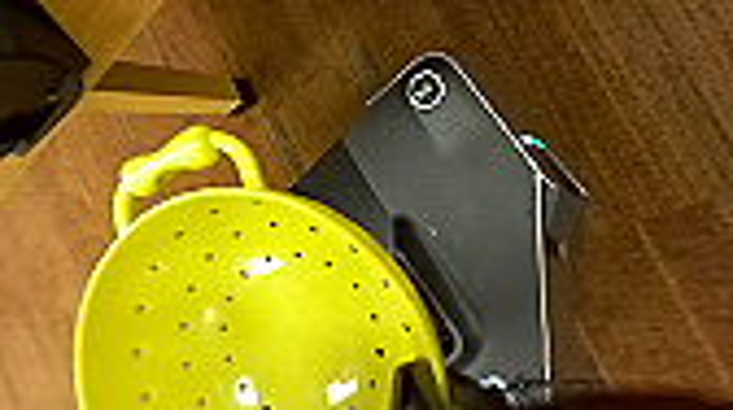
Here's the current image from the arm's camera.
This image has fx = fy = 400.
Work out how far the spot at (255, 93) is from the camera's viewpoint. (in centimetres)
112.4
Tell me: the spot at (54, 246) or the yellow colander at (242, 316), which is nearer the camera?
yellow colander at (242, 316)
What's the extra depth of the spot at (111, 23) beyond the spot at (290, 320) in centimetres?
15.8
